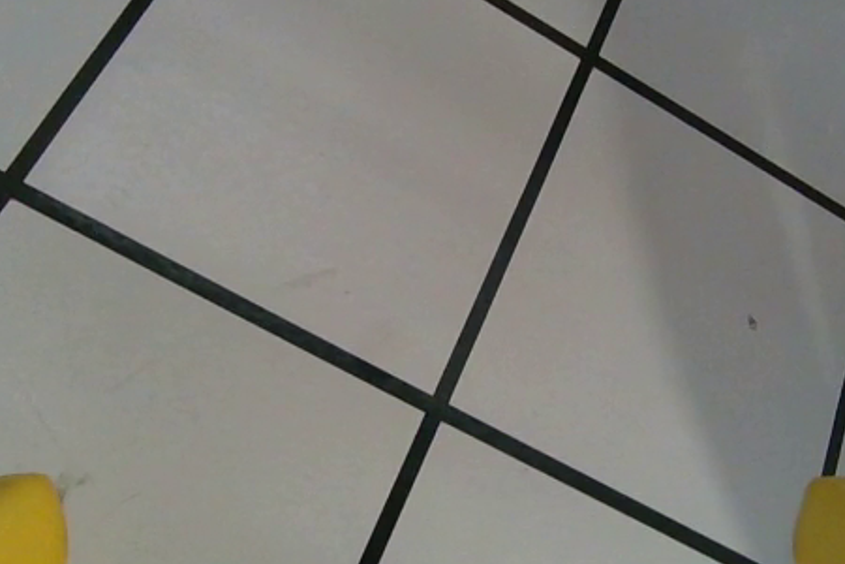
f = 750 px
Along the tool's pointing axis, how far past the tip is the tiles located at 291,126?
1. 0.093 metres
2. 0.066 metres
3. 0.132 metres
4. 0.046 metres
1. 0.093 metres
Need the left-right offset of the tiles located at 291,126 wrt the fingertips.
1. 0.030 metres left
2. 0.030 metres right
1. 0.030 metres left
How much up-down offset separates the tiles located at 291,126 from the TCP's approach line in the tool frame?
1. 0.021 metres up
2. 0.021 metres down
1. 0.021 metres up
